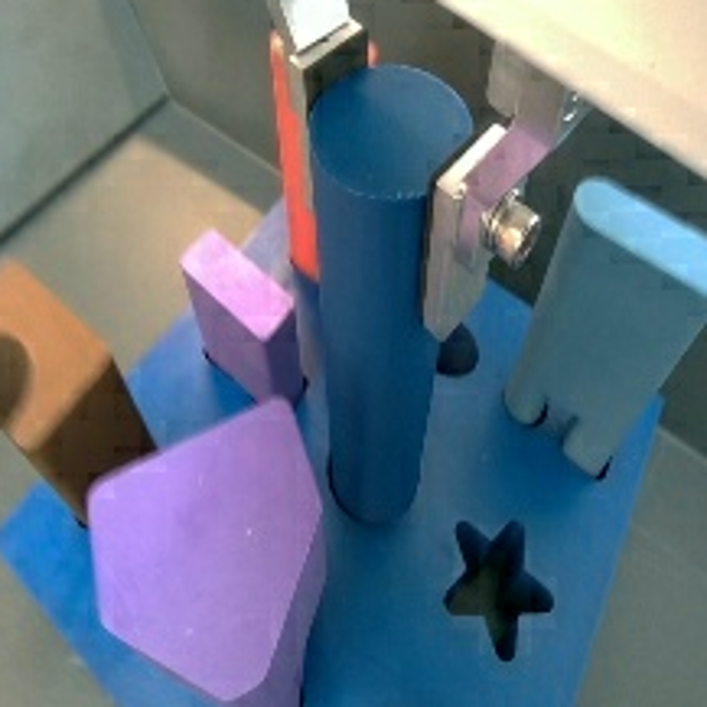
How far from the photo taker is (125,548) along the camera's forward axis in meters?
0.119

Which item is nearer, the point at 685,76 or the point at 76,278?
the point at 685,76

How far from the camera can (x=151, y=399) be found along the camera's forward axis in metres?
0.253

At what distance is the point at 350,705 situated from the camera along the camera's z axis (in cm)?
19.7

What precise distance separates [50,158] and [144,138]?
69 mm

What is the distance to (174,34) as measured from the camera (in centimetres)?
39.8

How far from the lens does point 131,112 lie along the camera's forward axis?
41.4cm

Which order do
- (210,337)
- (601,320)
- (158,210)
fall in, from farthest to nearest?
(158,210) → (210,337) → (601,320)

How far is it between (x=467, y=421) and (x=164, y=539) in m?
0.164

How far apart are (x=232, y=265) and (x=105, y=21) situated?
0.946 feet

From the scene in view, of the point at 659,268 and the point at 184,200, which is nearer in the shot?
the point at 659,268

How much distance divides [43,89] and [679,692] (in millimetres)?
493

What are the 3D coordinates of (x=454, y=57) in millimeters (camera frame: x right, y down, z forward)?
(55, -121, 273)

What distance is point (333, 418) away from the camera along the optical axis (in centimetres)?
18.7

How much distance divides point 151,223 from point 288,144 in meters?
0.181

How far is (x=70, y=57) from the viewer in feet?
1.275

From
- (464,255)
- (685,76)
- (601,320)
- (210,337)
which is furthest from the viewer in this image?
(210,337)

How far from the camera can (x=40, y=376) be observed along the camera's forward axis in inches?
5.49

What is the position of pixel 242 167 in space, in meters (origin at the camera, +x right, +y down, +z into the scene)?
(-0.086, -0.109, 0.397)

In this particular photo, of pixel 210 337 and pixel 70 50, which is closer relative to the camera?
pixel 210 337

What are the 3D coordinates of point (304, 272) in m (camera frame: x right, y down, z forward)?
(-0.027, -0.034, 0.286)

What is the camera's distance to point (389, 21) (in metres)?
0.285

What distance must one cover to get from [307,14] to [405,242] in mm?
50
